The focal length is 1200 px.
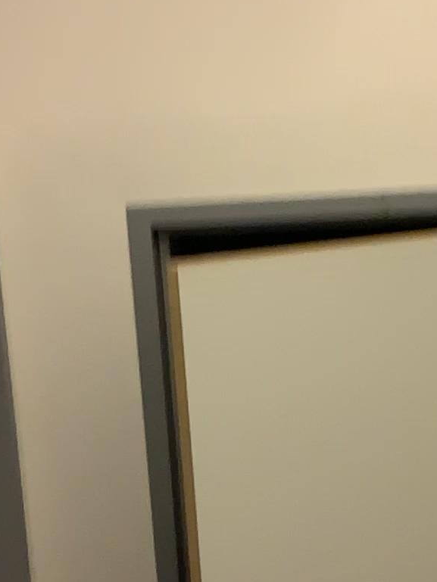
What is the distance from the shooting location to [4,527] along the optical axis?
65.1 inches

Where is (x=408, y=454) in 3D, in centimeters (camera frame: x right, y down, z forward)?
(23, 20, 143)

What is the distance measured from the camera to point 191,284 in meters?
1.34

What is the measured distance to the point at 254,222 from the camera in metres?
1.39

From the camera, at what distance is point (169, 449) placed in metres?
1.63

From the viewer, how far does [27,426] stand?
1.74 m

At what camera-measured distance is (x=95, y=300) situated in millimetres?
1723

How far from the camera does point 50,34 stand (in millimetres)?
1651

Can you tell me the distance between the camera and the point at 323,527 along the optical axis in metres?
1.41

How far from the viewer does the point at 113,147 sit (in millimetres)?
1675
